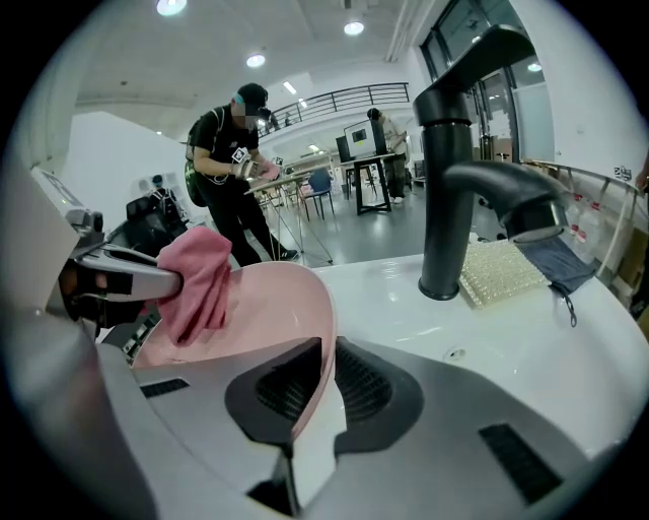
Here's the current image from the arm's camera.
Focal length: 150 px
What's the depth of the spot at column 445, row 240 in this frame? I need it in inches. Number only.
4.3
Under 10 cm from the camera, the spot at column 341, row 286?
no
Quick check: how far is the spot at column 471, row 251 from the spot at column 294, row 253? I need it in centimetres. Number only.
142.9
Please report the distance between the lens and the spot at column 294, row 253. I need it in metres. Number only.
1.479
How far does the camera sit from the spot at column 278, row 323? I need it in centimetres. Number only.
15.9
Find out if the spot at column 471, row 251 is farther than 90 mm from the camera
yes
